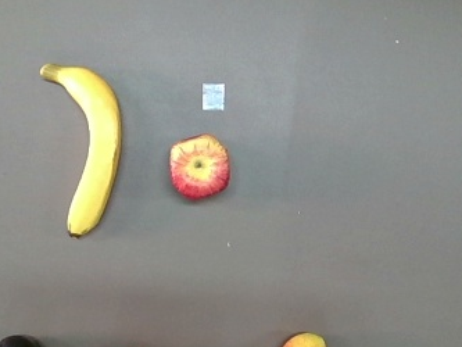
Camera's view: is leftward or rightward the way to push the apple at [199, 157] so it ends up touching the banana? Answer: leftward
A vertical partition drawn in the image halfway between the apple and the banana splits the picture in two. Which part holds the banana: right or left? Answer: left
